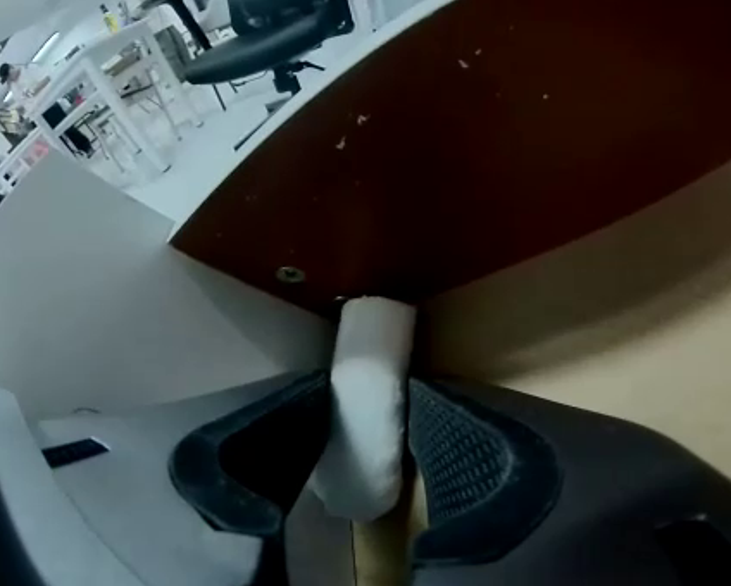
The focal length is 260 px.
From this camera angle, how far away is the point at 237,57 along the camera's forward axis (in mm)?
515

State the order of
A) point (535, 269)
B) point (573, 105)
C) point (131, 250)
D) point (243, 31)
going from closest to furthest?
point (573, 105) → point (131, 250) → point (535, 269) → point (243, 31)

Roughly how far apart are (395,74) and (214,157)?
1.441 metres

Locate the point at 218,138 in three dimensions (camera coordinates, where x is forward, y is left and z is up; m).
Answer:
(1.189, 0.840, 0.827)

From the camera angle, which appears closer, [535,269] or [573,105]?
[573,105]

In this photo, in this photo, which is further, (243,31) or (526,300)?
(243,31)

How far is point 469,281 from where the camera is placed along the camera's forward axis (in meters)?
0.107

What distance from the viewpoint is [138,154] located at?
1474mm

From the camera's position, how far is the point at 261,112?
122.0cm

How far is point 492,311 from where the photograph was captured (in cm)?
10.1

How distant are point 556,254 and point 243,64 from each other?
0.870m

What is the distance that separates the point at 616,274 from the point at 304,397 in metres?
0.121

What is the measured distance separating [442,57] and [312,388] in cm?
10.7

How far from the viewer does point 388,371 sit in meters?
0.105

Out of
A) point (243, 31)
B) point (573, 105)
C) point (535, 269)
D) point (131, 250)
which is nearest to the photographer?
point (573, 105)

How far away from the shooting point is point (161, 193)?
1.070m

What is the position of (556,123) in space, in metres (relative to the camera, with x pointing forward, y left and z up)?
(0.044, -0.044, 0.037)

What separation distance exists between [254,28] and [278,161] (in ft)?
4.269

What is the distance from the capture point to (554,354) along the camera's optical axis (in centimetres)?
8.2

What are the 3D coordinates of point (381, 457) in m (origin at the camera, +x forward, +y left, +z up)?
(0.099, -0.006, -0.066)

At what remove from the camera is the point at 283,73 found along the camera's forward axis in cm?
70.5

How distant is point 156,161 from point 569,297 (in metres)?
1.735

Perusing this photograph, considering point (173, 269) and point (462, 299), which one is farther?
point (462, 299)
